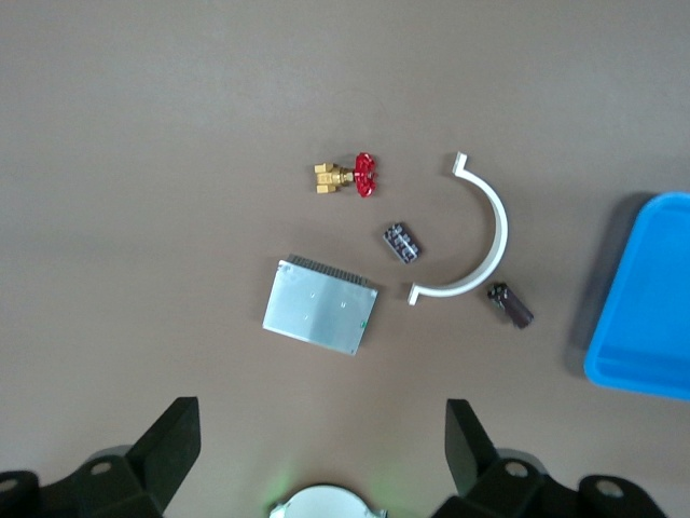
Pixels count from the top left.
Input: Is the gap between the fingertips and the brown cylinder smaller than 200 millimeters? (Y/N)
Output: N
